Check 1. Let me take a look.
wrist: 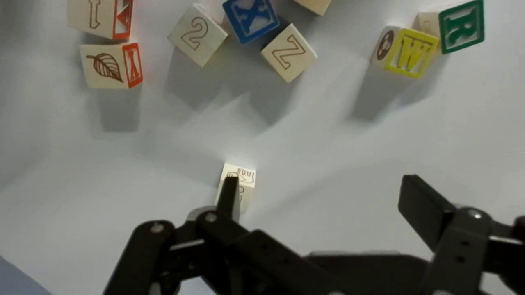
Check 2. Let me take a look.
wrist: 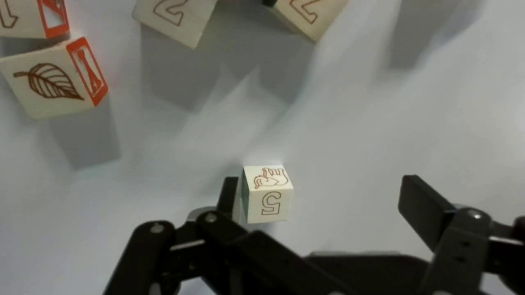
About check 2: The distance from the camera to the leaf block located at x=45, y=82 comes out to 13.8 cm.
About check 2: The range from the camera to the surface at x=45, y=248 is 22.4 cm.
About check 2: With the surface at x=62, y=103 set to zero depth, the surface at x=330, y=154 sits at 8.5 cm.
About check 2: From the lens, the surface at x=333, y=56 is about 19.4 cm away.
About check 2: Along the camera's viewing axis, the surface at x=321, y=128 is 21.8 cm out.
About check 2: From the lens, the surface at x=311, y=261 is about 9.2 cm away.
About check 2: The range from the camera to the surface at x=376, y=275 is 8.7 cm.
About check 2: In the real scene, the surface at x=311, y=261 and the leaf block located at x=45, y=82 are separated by 14.0 cm, point to point.
